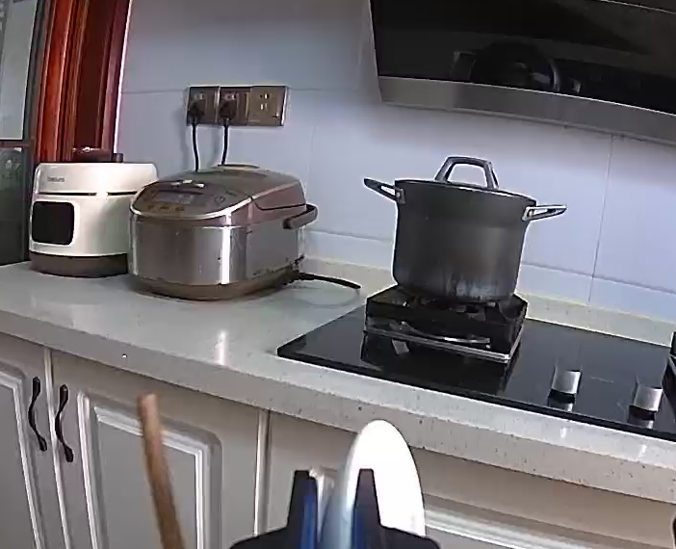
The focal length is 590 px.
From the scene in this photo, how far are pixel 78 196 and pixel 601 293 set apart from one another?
1.004 metres

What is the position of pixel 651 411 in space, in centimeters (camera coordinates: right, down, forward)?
(36.4, 15.0, 60.7)

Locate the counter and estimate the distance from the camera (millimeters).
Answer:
(165, 327), 807 millimeters

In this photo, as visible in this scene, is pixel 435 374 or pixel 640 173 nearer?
pixel 435 374

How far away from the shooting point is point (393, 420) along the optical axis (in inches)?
23.91

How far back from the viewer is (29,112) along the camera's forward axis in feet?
4.355

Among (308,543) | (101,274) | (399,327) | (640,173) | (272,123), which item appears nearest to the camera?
(308,543)

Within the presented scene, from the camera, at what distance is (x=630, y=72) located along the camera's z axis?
2.843 feet

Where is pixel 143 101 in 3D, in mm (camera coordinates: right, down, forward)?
(-484, -445, 1405)

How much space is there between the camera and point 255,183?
101.7 centimetres

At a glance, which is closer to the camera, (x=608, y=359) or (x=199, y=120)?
(x=608, y=359)

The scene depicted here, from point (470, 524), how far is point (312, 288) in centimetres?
60.1

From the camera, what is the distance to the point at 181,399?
73.1 centimetres

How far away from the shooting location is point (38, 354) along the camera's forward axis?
834 millimetres

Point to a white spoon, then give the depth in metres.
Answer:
(381,482), 0.122 metres

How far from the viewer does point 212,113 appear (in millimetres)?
1324

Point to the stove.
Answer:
(588, 376)

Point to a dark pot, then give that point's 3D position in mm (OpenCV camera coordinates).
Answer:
(463, 236), at (169, -53, 790)

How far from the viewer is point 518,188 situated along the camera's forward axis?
1098mm

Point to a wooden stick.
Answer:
(174, 530)

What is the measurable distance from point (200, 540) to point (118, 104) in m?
1.122

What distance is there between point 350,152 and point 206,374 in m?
0.668
